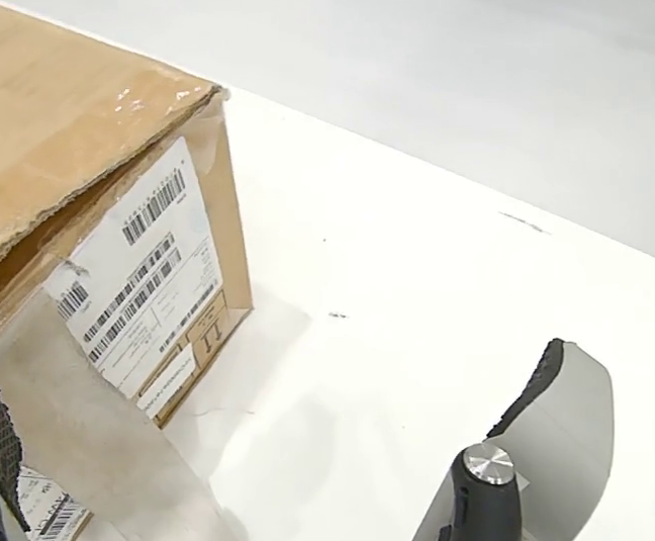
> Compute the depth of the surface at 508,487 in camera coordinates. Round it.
8 centimeters
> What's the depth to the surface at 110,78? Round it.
16 centimeters
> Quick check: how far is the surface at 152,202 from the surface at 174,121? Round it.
3 centimeters
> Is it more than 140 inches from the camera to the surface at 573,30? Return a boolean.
False
